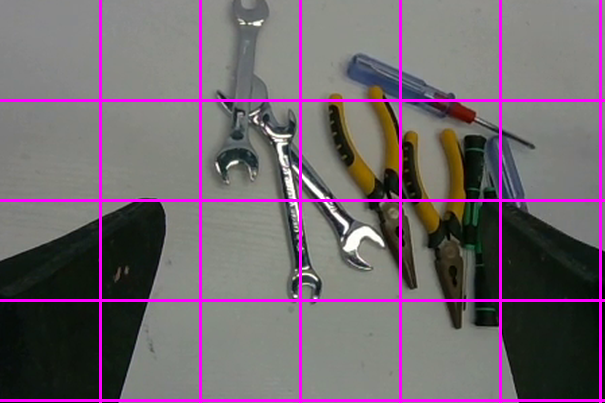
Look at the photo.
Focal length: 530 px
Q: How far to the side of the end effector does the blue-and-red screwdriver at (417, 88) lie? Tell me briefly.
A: Probably 71 mm right.
